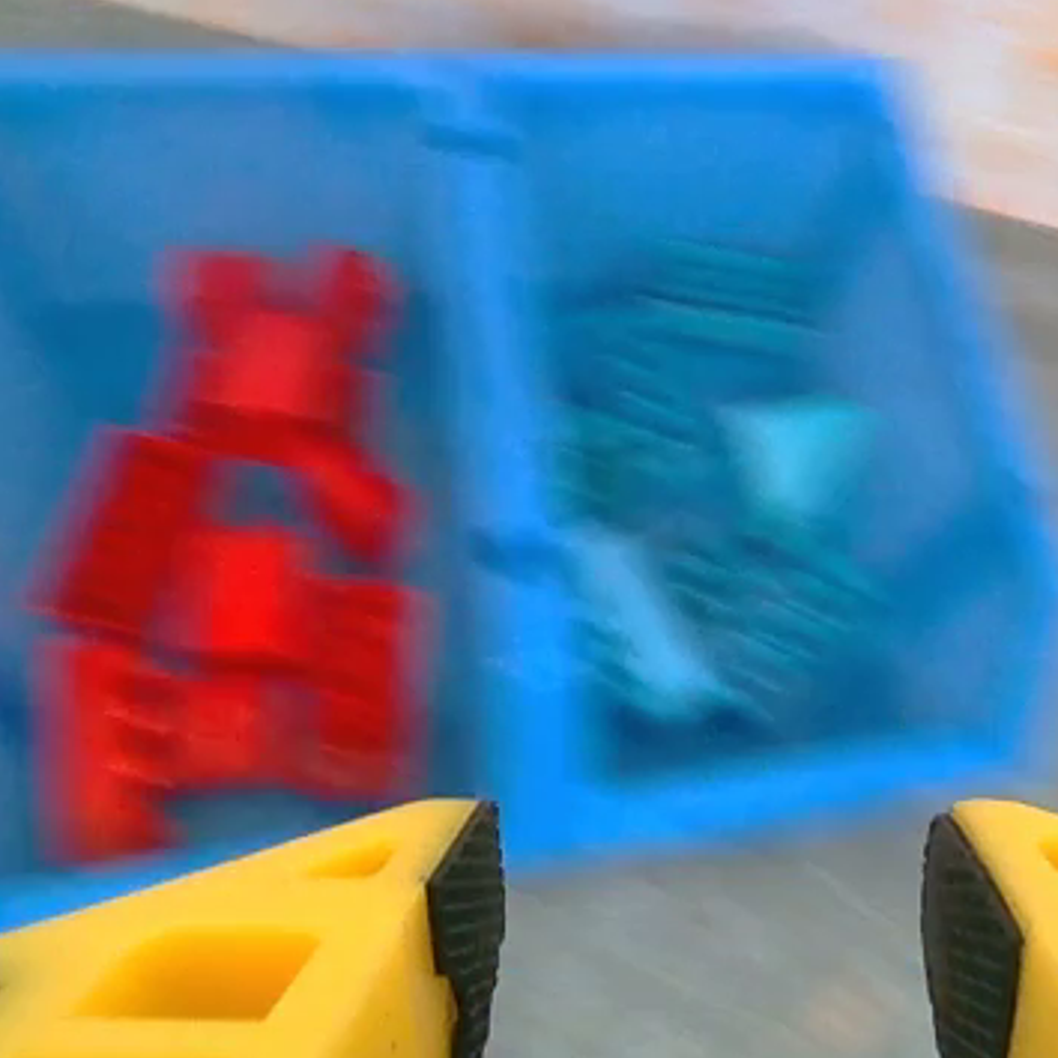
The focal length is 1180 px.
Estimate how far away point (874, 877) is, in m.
0.389
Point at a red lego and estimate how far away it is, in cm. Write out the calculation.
Location: (153, 479)
Endpoints: (94, 631), (164, 437)
Size in pixels = √((164 - 94)² + (631 - 437)²) = 206 px
Real size ≈ 6.4 cm
Distance from the camera = focal length × real size / size in pixels = 1180 × 6.4 / 206 = 36.7 cm
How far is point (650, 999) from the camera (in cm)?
35.7
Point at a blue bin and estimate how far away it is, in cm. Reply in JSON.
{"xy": [7, 141], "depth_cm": 34.6}
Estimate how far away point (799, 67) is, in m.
0.398
